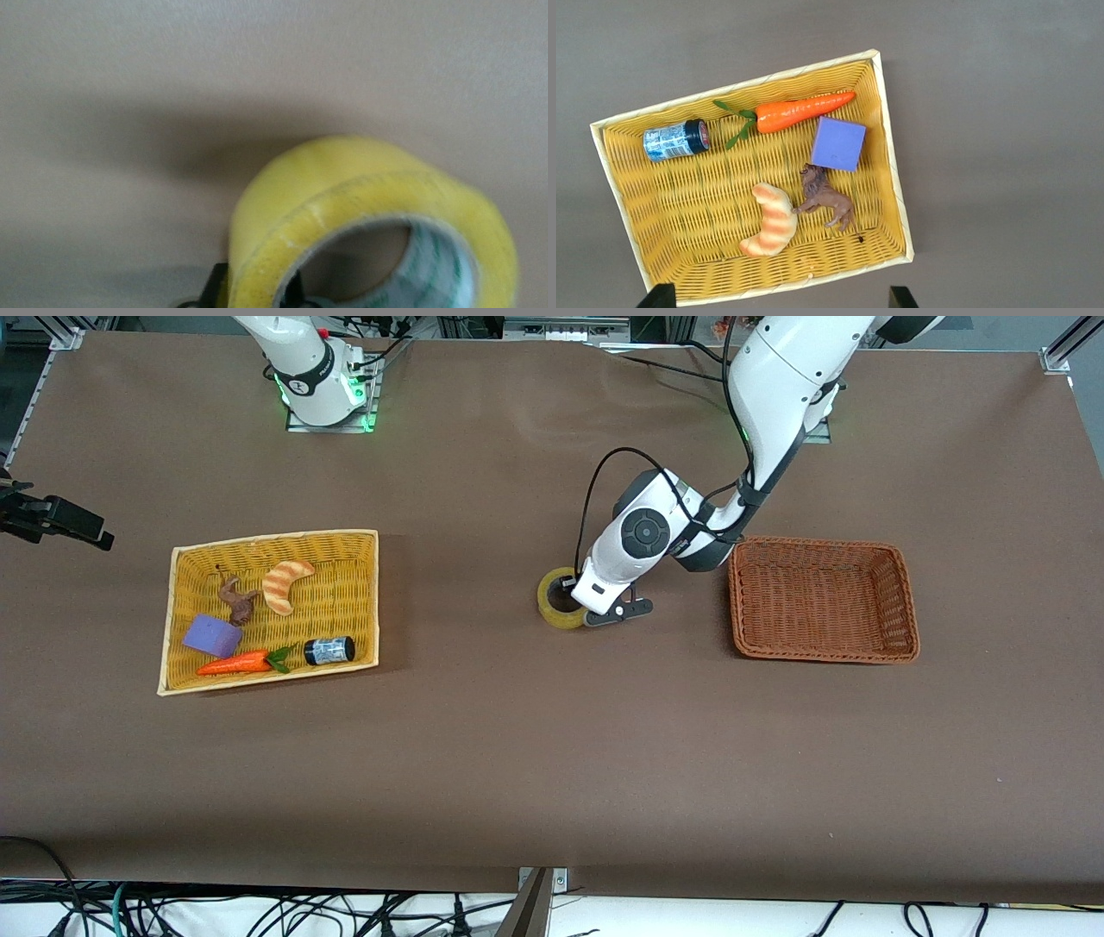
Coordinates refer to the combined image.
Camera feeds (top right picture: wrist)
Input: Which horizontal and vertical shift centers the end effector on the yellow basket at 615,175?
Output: 0.253 metres to the left; 0.003 metres up
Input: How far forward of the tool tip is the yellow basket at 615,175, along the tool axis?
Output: 0.336 metres
